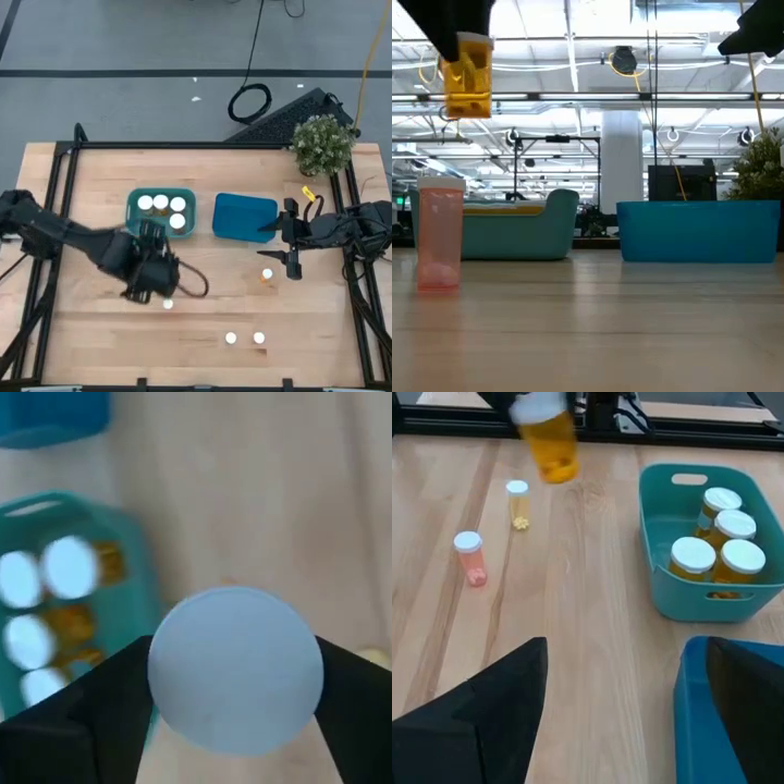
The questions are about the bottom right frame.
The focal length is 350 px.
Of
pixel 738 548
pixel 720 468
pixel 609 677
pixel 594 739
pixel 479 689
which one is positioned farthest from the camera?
pixel 720 468

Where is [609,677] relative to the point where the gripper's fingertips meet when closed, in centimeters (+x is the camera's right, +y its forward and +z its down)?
(0.9, 22.9, 6.7)

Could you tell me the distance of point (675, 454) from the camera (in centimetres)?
62.1

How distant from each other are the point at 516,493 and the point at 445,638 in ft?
0.610

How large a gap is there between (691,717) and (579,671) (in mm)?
111

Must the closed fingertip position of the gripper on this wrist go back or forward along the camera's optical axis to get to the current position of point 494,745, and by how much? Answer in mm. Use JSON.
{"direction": "back", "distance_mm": 44}

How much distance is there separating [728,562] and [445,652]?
297 millimetres

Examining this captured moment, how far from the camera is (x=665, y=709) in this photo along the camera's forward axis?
0.321 m

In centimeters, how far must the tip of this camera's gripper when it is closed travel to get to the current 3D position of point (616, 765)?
22.0

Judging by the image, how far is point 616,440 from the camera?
629mm

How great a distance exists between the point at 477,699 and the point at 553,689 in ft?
0.892

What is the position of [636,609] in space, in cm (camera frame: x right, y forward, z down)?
(5.4, 39.3, 2.4)

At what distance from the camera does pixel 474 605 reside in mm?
383

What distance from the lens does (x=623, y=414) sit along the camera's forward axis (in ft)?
2.017

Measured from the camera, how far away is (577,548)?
1.476 feet

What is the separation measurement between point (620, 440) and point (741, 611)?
408 millimetres

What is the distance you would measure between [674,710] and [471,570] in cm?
25.3

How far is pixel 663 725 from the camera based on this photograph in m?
0.311

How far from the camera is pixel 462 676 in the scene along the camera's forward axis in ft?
1.084

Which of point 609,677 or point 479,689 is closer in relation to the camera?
point 479,689

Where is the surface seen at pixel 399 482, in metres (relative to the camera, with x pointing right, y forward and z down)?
(-0.276, 0.518, -0.155)

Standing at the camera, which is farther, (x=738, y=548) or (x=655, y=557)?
(x=655, y=557)

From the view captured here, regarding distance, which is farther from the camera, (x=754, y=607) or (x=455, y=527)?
(x=455, y=527)

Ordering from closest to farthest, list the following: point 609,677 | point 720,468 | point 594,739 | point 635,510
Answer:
point 594,739, point 609,677, point 720,468, point 635,510

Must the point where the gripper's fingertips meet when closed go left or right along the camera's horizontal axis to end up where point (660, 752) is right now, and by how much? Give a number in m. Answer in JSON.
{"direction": "right", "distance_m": 0.050}

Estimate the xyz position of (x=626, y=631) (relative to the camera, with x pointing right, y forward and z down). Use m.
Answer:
(0.041, 0.373, 0.047)

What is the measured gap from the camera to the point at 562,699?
32.2cm
